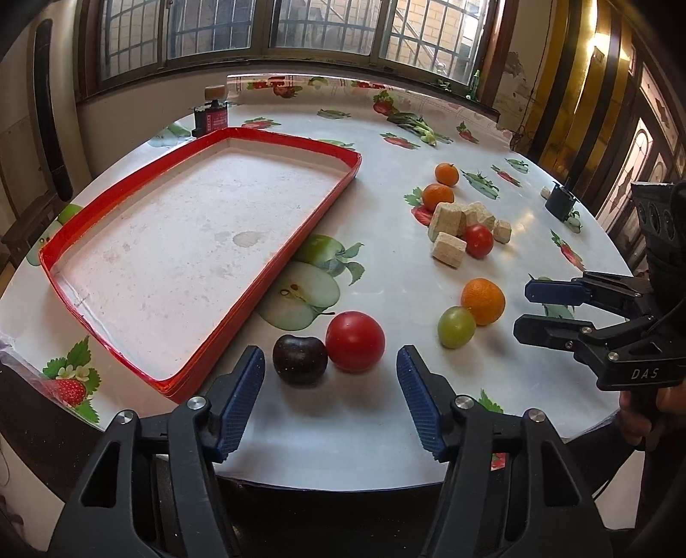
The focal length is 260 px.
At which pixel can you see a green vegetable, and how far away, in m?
(418, 127), 0.506 m

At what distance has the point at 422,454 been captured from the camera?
11.3 centimetres

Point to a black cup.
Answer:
(560, 202)

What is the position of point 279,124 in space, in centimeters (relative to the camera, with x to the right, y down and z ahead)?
(-9.4, -29.4, 42.7)

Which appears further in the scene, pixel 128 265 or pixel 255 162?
pixel 255 162

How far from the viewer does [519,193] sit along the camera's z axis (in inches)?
16.13

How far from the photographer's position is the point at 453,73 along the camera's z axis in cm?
111.0

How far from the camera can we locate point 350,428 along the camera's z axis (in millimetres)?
121

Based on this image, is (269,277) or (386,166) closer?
(269,277)

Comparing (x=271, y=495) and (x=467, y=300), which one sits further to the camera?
(x=467, y=300)

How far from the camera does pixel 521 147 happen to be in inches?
45.69

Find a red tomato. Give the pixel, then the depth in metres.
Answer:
[355, 341], 0.128 metres

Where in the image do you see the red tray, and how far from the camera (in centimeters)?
[297, 238], 18.1 centimeters

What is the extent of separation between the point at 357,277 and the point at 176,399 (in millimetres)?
143

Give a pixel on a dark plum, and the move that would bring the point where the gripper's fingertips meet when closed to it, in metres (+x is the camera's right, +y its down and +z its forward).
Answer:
(299,359), offset (-0.014, 0.002, -0.009)

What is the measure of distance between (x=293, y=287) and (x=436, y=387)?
0.390 ft

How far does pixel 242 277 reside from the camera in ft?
0.575

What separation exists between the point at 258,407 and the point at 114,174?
33.1 centimetres

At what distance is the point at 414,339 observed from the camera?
0.163 m

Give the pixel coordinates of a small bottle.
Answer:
(210, 116)

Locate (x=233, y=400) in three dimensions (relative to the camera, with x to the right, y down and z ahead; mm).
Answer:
(-32, 39, 78)

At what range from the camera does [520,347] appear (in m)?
0.167

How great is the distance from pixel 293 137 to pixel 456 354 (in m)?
0.308
